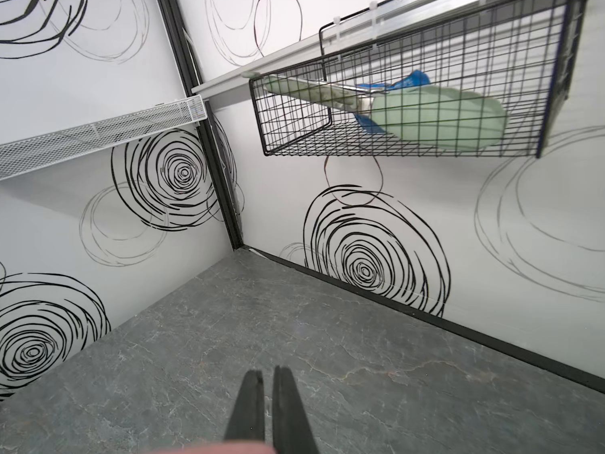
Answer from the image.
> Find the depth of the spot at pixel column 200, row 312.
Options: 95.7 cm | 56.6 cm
56.6 cm
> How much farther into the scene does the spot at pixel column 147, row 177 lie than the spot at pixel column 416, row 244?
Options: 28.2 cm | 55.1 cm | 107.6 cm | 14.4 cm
14.4 cm
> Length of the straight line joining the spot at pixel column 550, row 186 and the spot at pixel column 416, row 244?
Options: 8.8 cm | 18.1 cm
18.1 cm
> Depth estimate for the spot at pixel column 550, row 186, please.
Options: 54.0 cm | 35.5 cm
35.5 cm
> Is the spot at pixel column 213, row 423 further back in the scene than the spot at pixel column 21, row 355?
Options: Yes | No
No
